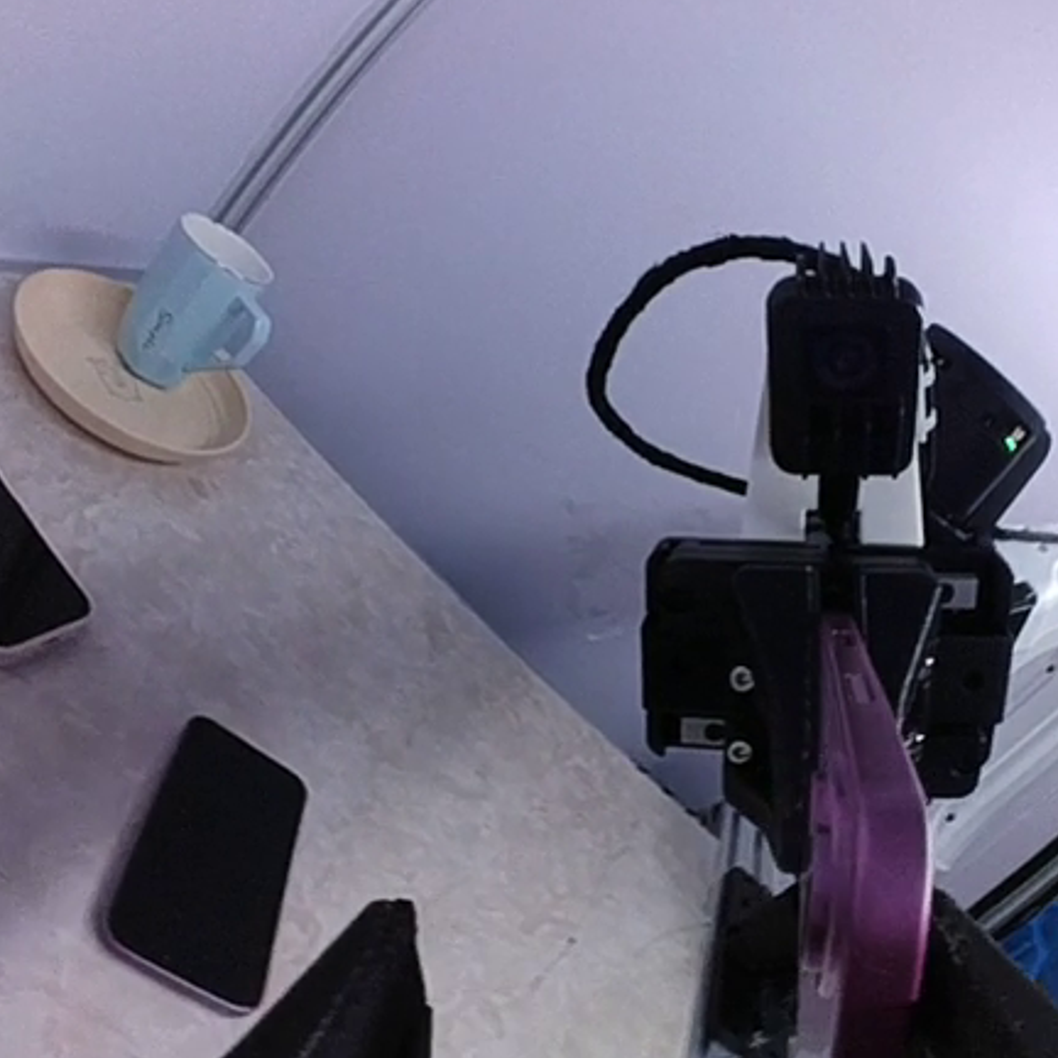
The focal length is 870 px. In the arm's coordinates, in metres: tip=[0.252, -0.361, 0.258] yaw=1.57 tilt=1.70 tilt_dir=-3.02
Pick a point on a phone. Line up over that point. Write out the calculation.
Phone: at (13, 601)
Spot straight below the gripper: (655, 938)
Offset right in the picture: about -0.180 m
Offset up in the picture: about 0.222 m
Picture right, in the arm's axes = (cos(yaw), sin(yaw)) = (cos(1.57), sin(1.57)) = (0.001, 1.000)
Picture up, in the arm's axes = (-sin(yaw), cos(yaw)) = (-1.000, 0.001)
Move = offset right * picture right + offset up * picture up = -0.180 * (0.001, 1.000) + 0.222 * (-1.000, 0.001) = (-0.222, -0.180) m
New position = tip + move = (0.252, -0.361) + (-0.222, -0.180) = (0.030, -0.541) m
Length of the move = sqrt((-0.222)^2 + (-0.180)^2) = 0.286 m
Lined up before moving (within 0.02 m)? 0.286 >= 0.02, so no
